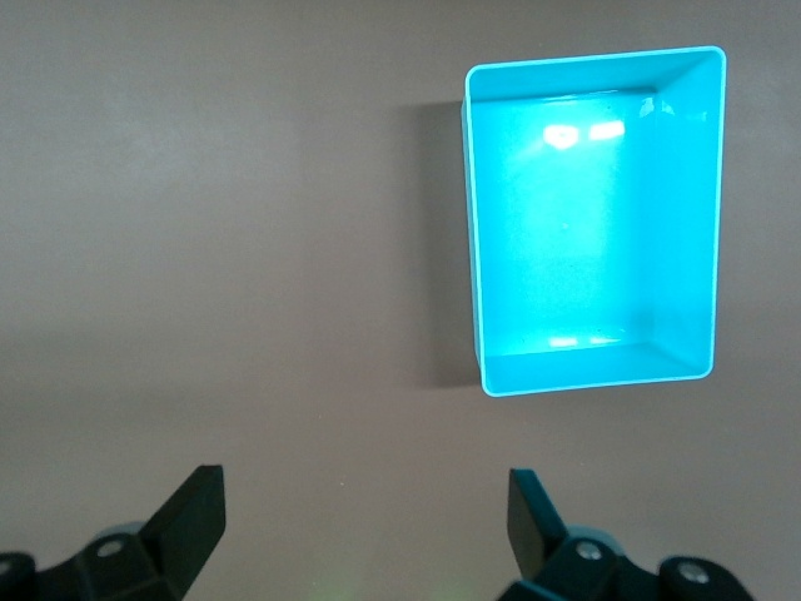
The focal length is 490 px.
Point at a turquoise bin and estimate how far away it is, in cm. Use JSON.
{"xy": [593, 153], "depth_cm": 55.0}
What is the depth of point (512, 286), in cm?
57.8
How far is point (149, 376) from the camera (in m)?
0.593
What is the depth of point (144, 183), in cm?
54.9
